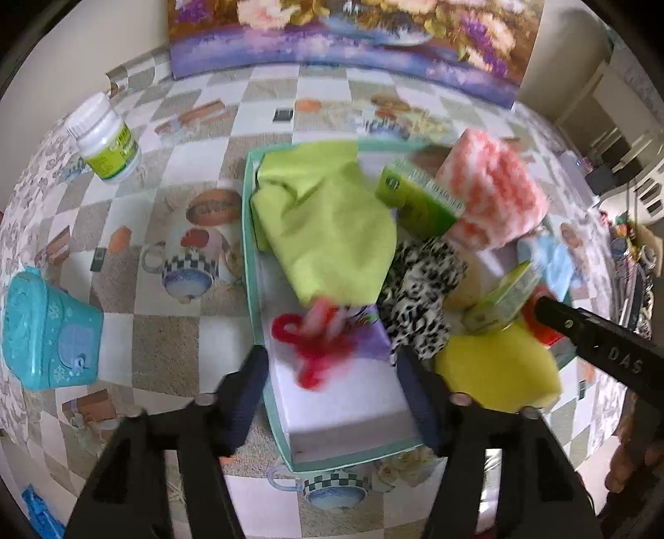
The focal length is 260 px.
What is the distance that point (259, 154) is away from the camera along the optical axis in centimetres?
17.6

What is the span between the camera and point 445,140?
24.2cm

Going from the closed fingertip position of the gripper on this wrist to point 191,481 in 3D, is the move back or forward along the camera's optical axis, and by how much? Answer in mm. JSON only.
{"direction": "back", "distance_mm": 90}

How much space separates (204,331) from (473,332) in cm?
20.0

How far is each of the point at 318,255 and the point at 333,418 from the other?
0.360ft

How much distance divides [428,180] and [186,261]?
0.629 feet

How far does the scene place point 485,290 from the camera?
0.635 ft

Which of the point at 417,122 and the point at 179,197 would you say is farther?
the point at 417,122

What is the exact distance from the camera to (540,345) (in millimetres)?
145

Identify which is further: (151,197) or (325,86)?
(325,86)

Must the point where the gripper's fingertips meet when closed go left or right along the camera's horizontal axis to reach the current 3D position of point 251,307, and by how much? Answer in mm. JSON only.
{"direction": "left", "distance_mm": 48}

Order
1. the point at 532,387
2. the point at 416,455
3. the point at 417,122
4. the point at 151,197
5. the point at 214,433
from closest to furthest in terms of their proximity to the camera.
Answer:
the point at 214,433 < the point at 532,387 < the point at 416,455 < the point at 151,197 < the point at 417,122

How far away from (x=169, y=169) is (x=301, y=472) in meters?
0.282

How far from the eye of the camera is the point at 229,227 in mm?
189

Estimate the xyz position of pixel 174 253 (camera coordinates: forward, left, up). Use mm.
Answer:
(179, 127, 26)

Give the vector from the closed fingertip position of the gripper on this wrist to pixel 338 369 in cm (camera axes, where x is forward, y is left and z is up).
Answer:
(3.6, -0.6, -2.3)

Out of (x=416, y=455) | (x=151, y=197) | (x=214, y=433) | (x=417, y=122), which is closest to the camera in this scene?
(x=214, y=433)

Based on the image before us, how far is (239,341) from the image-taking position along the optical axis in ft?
0.550

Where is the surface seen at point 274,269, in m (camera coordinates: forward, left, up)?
(0.180, 0.041, 0.011)

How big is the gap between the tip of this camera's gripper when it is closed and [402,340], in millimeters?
46

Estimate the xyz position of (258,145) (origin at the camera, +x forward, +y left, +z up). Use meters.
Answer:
(0.214, 0.070, 0.136)

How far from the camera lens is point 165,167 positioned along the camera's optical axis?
201mm

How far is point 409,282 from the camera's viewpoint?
14.4 cm

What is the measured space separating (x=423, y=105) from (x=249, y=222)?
0.916 feet

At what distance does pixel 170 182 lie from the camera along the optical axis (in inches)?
7.73

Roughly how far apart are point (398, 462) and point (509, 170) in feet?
0.880
